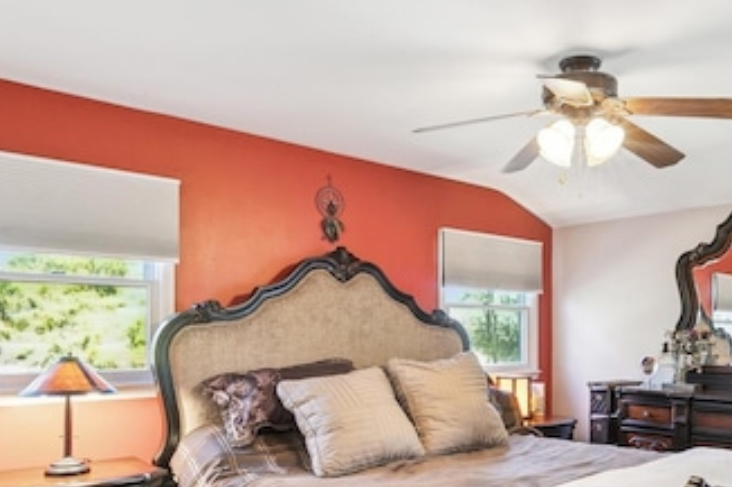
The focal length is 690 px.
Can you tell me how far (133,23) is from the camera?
103 inches

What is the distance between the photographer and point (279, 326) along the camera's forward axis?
148 inches

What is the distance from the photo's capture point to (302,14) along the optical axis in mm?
2441

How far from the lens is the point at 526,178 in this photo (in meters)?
4.71

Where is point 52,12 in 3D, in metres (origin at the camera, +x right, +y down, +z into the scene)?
(-1.00, -0.74, 2.58)

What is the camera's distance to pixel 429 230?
15.1 ft

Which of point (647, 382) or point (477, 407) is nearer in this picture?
point (477, 407)

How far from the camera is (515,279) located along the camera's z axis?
16.3 feet

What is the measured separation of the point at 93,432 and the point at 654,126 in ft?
10.00

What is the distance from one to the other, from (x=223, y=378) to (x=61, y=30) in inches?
62.6

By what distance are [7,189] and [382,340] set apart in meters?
1.96

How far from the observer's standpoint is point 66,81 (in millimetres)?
3277

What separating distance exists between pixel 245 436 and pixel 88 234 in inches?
45.5

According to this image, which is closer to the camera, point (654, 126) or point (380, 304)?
point (654, 126)

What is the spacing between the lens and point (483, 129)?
356 centimetres

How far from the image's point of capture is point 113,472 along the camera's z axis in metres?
3.01

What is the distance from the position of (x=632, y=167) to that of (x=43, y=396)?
3337mm

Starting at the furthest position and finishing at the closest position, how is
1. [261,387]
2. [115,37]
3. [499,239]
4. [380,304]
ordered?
[499,239], [380,304], [261,387], [115,37]

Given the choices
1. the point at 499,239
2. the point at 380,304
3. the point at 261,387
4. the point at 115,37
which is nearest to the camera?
the point at 115,37

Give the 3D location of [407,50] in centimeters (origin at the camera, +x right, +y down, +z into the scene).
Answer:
(17, -71, 266)

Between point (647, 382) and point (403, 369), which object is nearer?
point (403, 369)

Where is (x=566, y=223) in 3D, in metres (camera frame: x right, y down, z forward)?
(1.56, -0.16, 5.21)

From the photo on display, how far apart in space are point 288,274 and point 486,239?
1.60 meters
